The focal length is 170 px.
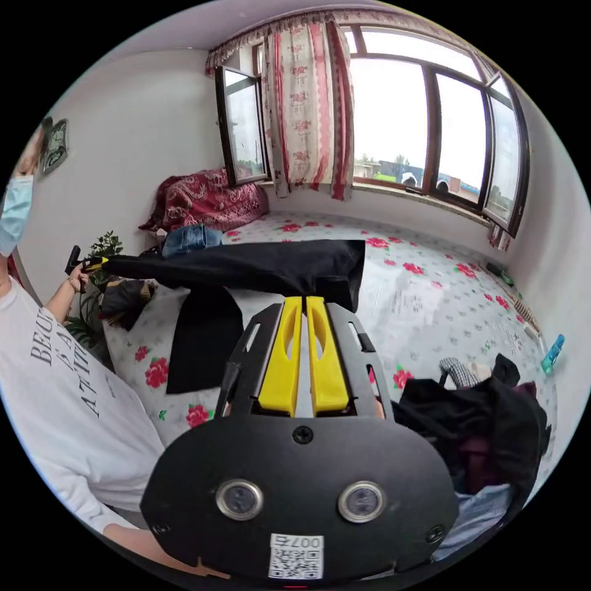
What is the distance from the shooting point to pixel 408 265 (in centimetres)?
83.9

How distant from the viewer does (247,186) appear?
141.2 centimetres

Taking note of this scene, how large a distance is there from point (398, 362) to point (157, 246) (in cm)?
172.6

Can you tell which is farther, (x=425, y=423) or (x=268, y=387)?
(x=425, y=423)

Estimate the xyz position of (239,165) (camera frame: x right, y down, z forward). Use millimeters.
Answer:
(-521, -1230, 1239)

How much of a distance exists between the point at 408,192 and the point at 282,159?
104.5 cm

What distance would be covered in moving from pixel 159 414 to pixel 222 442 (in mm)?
549

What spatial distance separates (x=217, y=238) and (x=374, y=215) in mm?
1187

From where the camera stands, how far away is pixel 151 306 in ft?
2.278

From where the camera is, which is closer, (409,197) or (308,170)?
(409,197)

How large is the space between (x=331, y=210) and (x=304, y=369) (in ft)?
4.553

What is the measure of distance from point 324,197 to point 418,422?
1.578 metres

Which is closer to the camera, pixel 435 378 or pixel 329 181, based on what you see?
pixel 435 378

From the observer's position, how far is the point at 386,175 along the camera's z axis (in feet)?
3.666

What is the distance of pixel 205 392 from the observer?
1.327ft

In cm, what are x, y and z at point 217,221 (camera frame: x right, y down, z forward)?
(-65.5, -65.4, 124.0)

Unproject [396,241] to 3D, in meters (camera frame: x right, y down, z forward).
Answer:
(0.713, -0.431, 1.072)

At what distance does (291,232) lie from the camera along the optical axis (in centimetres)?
122.0

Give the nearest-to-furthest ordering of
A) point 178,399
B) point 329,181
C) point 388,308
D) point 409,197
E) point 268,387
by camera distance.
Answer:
point 268,387, point 178,399, point 388,308, point 409,197, point 329,181

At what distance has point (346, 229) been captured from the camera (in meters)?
1.214

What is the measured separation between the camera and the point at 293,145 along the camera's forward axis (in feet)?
3.659

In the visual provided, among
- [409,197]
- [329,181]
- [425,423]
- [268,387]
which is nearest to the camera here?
[268,387]

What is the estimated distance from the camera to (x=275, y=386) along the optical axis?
65 mm
